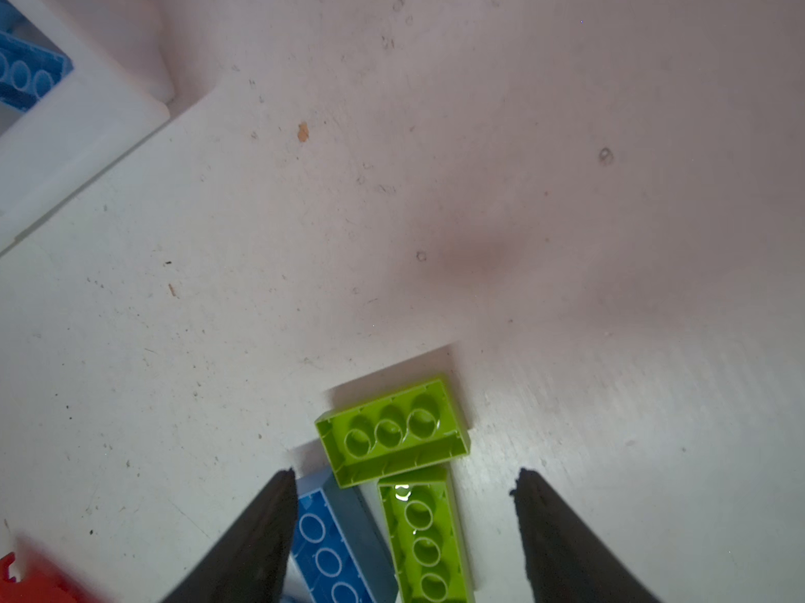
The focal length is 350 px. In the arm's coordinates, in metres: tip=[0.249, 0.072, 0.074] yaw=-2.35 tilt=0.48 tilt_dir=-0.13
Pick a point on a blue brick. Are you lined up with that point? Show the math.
Blue brick: pixel (325, 552)
Spot straight below the gripper: (437, 406)
Gap right in the picture ≈ -0.048 m
Gap up in the picture ≈ -0.066 m
Picture right, in the arm's axes = (cos(yaw), sin(yaw)) = (cos(-2.35), sin(-2.35)) = (-0.703, -0.711)
Picture up, in the arm's axes = (-sin(yaw), cos(yaw)) = (0.711, -0.703)
Move = gap right × picture right + gap up × picture up = -0.048 × (-0.703, -0.711) + (-0.066) × (0.711, -0.703) = (-0.013, 0.081) m
New position = tip + move = (0.249, 0.072) + (-0.013, 0.081) = (0.236, 0.153) m
Distance to move = √((-0.013)² + 0.081²) = 0.082 m
Lined up (within 0.02 m)? 0.082 ≥ 0.02, so no
